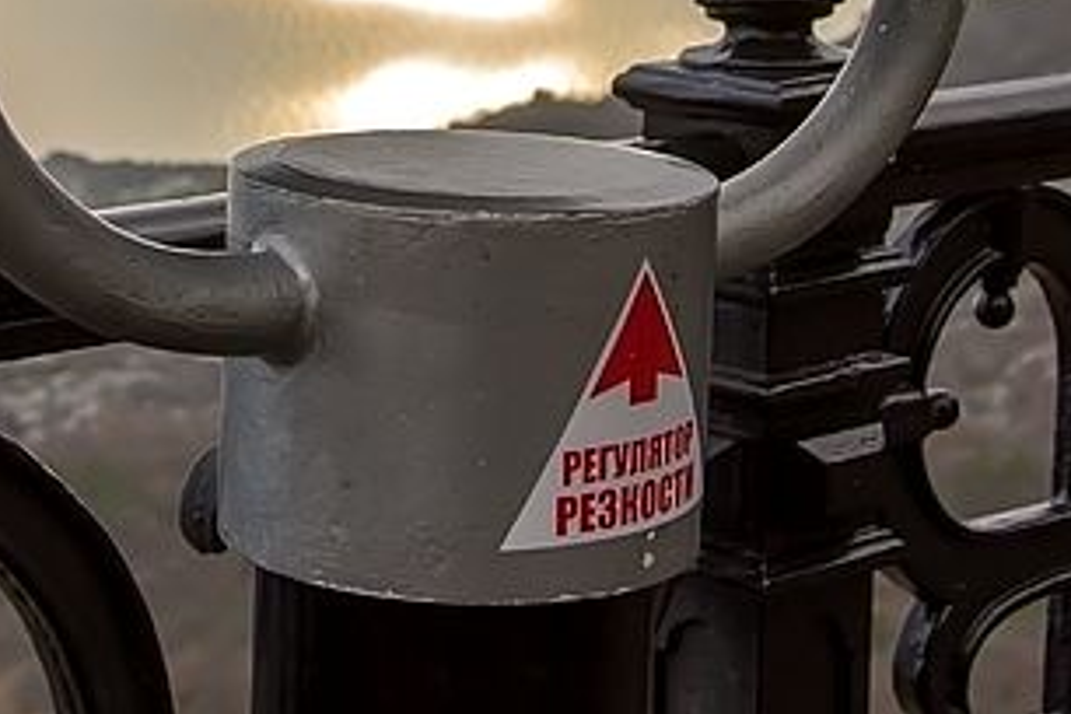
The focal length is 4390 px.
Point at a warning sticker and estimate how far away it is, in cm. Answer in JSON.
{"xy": [621, 439], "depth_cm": 178.0}
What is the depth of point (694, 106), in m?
2.550
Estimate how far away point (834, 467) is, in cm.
262.5
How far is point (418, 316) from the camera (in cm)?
175.8
